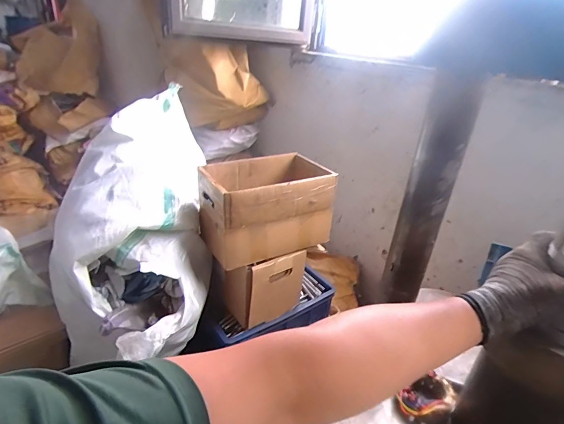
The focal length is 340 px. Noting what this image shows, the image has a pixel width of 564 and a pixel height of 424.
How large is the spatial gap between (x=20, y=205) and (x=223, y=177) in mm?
1243

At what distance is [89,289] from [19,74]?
1764mm

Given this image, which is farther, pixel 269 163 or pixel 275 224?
pixel 269 163

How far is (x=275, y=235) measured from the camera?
0.83 m

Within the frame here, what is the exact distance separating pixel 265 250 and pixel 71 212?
47.0 cm

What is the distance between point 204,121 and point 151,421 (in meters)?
1.38

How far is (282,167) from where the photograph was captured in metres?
1.00

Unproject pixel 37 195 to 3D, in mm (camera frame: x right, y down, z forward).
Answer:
(-1148, -78, 1608)

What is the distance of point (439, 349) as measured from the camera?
36.1 cm

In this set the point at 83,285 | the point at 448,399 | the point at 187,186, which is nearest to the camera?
the point at 448,399

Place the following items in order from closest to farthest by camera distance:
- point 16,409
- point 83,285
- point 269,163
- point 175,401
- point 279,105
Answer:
point 16,409 < point 175,401 < point 83,285 < point 269,163 < point 279,105

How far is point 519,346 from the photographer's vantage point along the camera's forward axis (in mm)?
423

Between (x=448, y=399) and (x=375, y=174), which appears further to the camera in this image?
(x=375, y=174)

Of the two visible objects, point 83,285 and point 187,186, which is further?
point 187,186

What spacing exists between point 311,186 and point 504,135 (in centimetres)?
55.0

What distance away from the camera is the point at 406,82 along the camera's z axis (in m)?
1.16

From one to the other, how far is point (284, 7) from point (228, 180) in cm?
197.6

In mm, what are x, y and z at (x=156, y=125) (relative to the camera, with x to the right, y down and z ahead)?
(-398, -272, 1079)

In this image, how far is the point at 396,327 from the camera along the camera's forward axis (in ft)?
1.10

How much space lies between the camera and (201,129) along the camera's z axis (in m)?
1.51

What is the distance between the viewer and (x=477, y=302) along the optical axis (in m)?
0.38

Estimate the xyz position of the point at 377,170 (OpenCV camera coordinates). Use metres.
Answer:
(0.368, -0.158, 1.319)

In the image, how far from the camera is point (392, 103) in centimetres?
121.0
